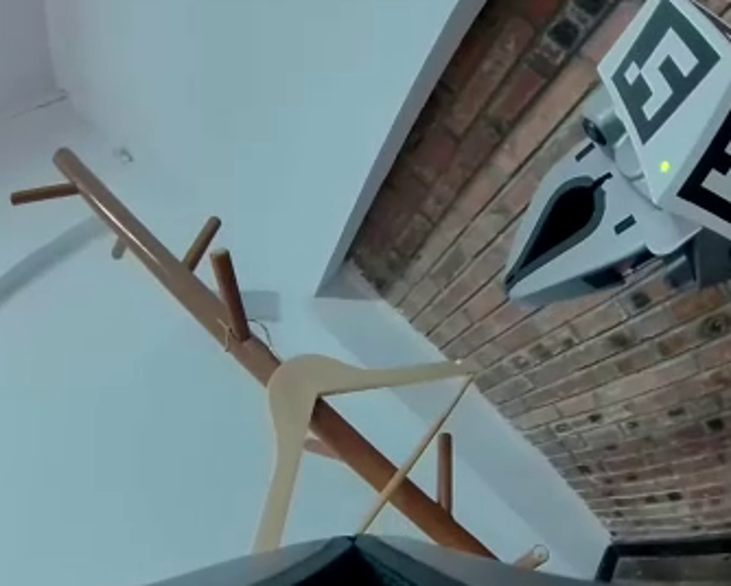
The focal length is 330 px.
From the lens, point (502, 178) is about 59.0 cm away.
From the lens, point (458, 289) is about 77.0 cm away.
From the lens, point (226, 112) is about 68.7 cm away.
From the lens, point (524, 186) is about 57.3 cm away.
From the lens, point (567, 453) is about 79.1 cm away.
From the lens, point (292, 173) is about 69.1 cm away.
Measured in 3D, the distance from point (292, 173) to point (524, 186) is 44.5 cm.
